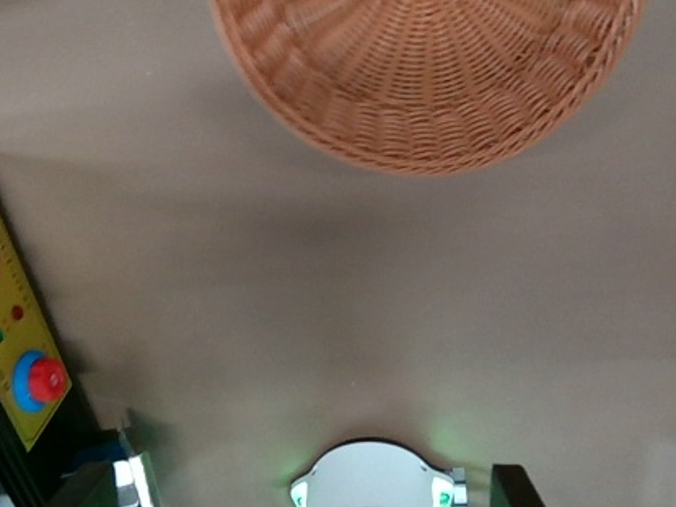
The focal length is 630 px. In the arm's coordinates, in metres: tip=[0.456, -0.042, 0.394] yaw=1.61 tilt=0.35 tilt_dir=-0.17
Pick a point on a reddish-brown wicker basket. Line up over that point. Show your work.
Reddish-brown wicker basket: pixel (434, 12)
Spot straight below the gripper: (372, 103)
Offset right in the image ≈ 0.046 m
Offset up in the image ≈ 0.066 m
Image right, in the arm's axes = (cos(yaw), sin(yaw)) = (cos(1.61), sin(1.61)) = (-0.039, 0.999)
Image up, in the arm's axes = (-sin(yaw), cos(yaw)) = (-0.999, -0.039)
Move = offset right × image right + offset up × image up = 0.046 × (-0.039, 0.999) + 0.066 × (-0.999, -0.039) = (-0.068, 0.043) m
Goal = tip + move = (0.456, -0.042) + (-0.068, 0.043) = (0.388, 0.001) m
Length of the move = √((-0.068)² + 0.043²) = 0.080 m
Lined up to begin with (within 0.02 m)? 0.080 ≥ 0.02, so no
